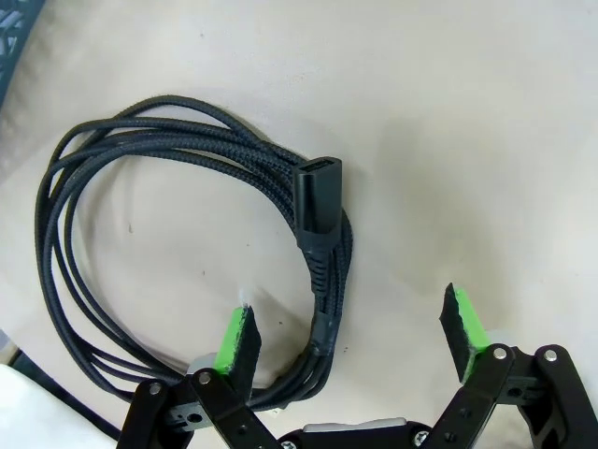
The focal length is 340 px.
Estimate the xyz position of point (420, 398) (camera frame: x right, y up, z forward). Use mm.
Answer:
(74, -104, 181)

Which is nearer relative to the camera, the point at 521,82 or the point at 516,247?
the point at 521,82

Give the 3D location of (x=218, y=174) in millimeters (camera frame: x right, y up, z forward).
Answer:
(-36, 24, 144)

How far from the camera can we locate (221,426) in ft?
0.247

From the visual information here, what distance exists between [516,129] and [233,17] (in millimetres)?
129

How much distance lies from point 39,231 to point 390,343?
19.3 centimetres

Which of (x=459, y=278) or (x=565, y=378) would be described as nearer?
(x=565, y=378)

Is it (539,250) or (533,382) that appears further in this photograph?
(539,250)

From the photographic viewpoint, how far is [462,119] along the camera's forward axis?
12.3 cm

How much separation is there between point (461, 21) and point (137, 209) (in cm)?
17.0

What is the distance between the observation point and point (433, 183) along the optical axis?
13.5cm

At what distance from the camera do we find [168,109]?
13.5cm

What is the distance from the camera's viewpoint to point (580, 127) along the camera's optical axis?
0.115 metres

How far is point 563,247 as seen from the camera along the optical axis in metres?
0.137

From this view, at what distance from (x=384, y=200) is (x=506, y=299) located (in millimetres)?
87

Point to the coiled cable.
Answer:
[56,221]

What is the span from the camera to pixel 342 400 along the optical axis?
18.6cm

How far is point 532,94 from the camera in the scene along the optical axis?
0.114 m
